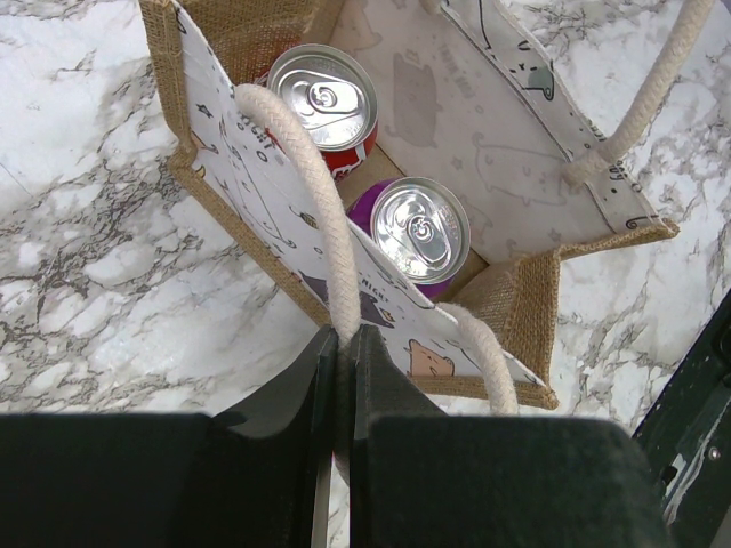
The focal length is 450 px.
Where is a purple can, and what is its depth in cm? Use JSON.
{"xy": [415, 219], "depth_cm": 21.7}
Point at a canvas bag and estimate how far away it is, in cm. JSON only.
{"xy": [189, 31], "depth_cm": 15.8}
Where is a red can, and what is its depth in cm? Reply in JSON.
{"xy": [323, 85], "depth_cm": 21.0}
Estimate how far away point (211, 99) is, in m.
0.186
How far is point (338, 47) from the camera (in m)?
0.289
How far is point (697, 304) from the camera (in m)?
0.448
